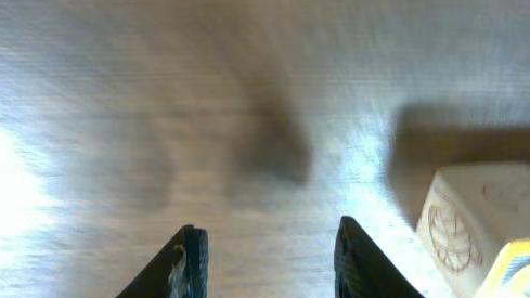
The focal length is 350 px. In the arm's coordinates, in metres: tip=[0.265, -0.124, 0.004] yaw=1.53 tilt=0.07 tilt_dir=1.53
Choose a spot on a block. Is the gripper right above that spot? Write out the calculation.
Block: at (494, 204)
Going straight down, the gripper lands at: (251, 207)
Error right in the picture: about 0.065 m
Error up in the picture: about 0.011 m
Picture right, in the arm's axes = (cos(yaw), sin(yaw)) = (cos(1.53), sin(1.53)) = (0.041, 0.999)
Picture up, in the arm's axes = (-sin(yaw), cos(yaw)) = (-0.999, 0.041)
Move = error right * picture right + error up * picture up = 0.065 * (0.041, 0.999) + 0.011 * (-0.999, 0.041) = (-0.008, 0.065) m
Target = tip + move = (0.265, -0.124) + (-0.008, 0.065) = (0.257, -0.059) m
Distance to move = sqrt((-0.008)^2 + 0.065^2) = 0.065 m
Lined up (within 0.02 m)? 0.065 >= 0.02, so no
